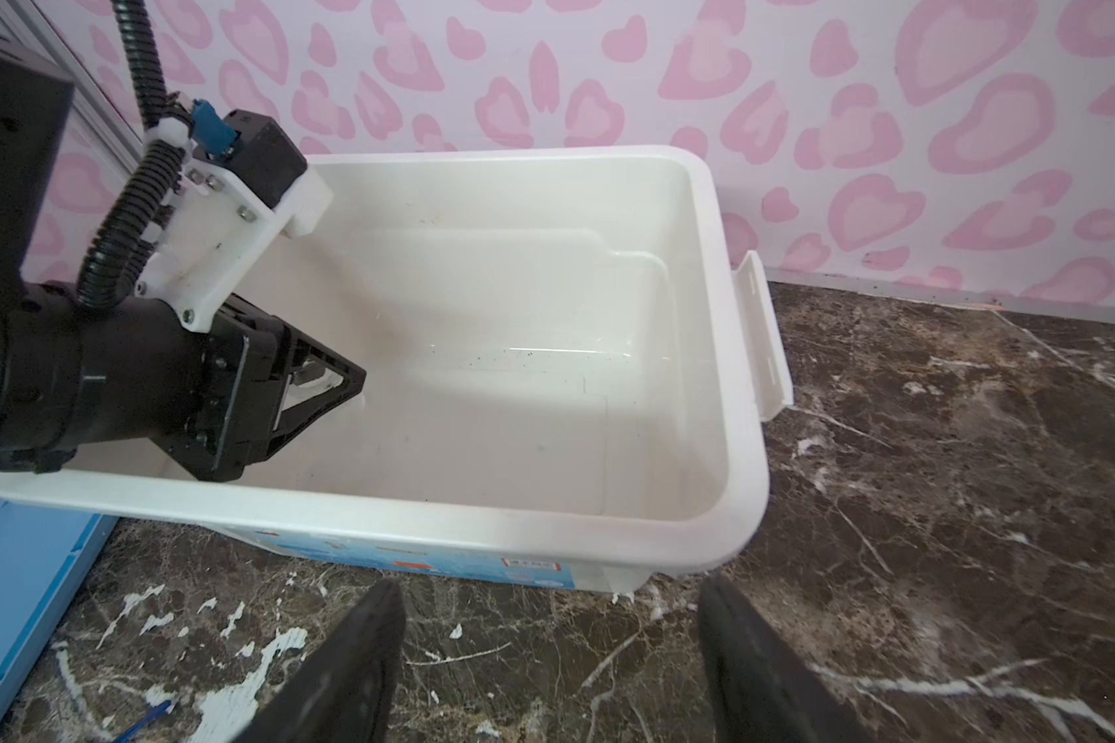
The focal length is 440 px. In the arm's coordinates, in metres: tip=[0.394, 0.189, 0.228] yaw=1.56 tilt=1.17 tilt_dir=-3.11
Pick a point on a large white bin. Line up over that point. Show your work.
Large white bin: pixel (544, 448)
Where the gripper would land: (581, 693)
Error right in the picture: about -0.020 m
Error up in the picture: about 0.148 m
Picture right, in the arm's axes = (cos(yaw), sin(yaw)) = (cos(1.56), sin(1.56)) = (0.011, 1.000)
Picture up, in the arm's axes = (-sin(yaw), cos(yaw)) = (-1.000, 0.011)
Move = error right * picture right + error up * picture up = -0.020 * (0.011, 1.000) + 0.148 * (-1.000, 0.011) = (-0.148, -0.018) m
Goal = tip + move = (0.394, 0.189) + (-0.148, -0.018) = (0.246, 0.171) m
Distance to move = sqrt((-0.148)^2 + (-0.018)^2) = 0.149 m
Lined up before the move (within 0.02 m)? 0.149 >= 0.02, so no
